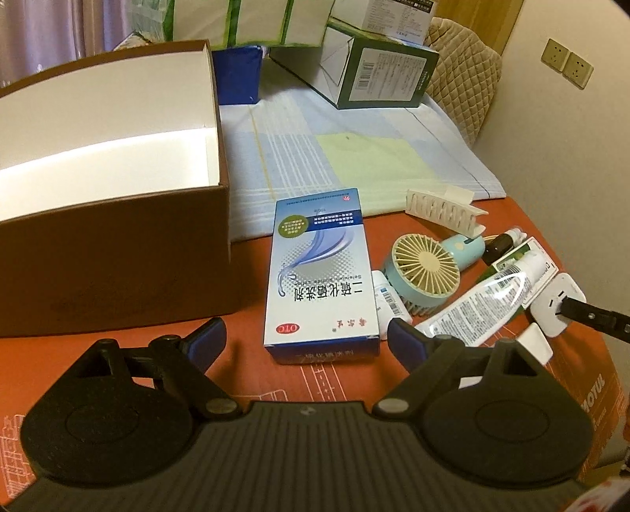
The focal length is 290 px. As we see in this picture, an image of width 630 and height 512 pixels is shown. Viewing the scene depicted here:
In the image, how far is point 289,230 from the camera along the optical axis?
0.667ft

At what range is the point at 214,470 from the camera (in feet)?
0.133

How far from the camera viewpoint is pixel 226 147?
308 mm

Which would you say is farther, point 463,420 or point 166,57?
point 166,57

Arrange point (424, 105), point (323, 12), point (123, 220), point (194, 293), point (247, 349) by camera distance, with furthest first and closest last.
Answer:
point (424, 105)
point (323, 12)
point (247, 349)
point (194, 293)
point (123, 220)

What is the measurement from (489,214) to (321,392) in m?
0.318

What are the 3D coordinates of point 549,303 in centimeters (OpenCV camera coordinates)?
(23.8, 5.0, 21.6)

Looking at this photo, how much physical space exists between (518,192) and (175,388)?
103.1 centimetres

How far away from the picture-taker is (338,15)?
38.3 cm

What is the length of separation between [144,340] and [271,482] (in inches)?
6.84

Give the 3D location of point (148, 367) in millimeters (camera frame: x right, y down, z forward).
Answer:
(-55, 39, 85)

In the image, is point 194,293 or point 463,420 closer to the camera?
point 463,420

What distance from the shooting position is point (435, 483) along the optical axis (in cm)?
3.6

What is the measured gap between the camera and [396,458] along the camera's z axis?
44 millimetres

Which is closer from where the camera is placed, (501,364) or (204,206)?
(501,364)

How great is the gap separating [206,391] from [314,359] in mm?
114

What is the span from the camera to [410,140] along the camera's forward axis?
40.2 centimetres

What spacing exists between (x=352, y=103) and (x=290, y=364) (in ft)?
1.311

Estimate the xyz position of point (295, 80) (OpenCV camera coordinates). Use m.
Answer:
(-0.024, -0.310, 0.465)

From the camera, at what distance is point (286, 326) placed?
15.9 cm

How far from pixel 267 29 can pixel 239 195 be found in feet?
0.809

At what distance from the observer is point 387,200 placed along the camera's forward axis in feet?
0.967

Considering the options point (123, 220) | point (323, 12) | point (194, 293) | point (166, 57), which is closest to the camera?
point (123, 220)
